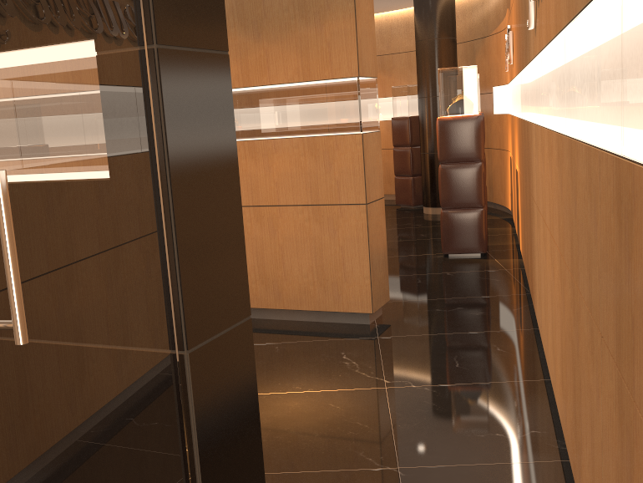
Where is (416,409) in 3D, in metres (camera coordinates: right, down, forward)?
(0.51, 0.90, 4.00)

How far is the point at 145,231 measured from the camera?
1991mm

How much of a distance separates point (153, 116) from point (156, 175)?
0.16 meters

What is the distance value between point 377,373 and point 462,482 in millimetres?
1447

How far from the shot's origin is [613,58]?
1.77m

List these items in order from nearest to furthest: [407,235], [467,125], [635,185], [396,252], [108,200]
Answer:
1. [635,185]
2. [108,200]
3. [467,125]
4. [396,252]
5. [407,235]

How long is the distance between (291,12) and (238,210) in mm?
3359

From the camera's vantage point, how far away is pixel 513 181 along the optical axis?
9315 millimetres

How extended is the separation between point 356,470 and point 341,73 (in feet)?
9.81

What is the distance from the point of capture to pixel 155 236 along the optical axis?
6.72 ft

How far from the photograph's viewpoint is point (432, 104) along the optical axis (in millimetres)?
11089

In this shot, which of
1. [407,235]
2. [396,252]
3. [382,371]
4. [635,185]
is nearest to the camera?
[635,185]

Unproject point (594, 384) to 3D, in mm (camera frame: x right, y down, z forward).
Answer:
(825, 434, 2262)

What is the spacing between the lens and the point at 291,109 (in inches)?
219

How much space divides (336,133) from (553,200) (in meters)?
2.25

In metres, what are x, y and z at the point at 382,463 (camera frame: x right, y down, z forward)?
(0.28, 1.02, 3.41)

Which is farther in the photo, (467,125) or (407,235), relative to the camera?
(407,235)

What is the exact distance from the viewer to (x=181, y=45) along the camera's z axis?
2.13 m

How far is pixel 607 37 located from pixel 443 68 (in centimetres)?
604

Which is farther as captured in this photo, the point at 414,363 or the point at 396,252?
the point at 396,252

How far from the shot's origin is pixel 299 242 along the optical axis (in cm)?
572

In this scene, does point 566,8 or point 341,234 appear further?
point 341,234

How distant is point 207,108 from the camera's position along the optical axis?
2263 millimetres
